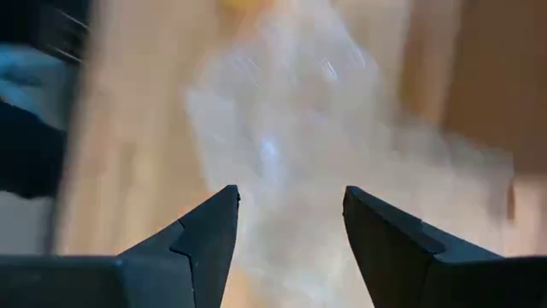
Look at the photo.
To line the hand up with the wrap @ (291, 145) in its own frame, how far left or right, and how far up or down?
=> 0.3 inches to the right, then 1.6 inches down
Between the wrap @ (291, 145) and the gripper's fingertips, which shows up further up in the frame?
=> the wrap @ (291, 145)
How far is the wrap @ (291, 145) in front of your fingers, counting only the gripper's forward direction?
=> around 7.5 inches
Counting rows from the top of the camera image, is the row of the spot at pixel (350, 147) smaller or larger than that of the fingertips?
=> smaller
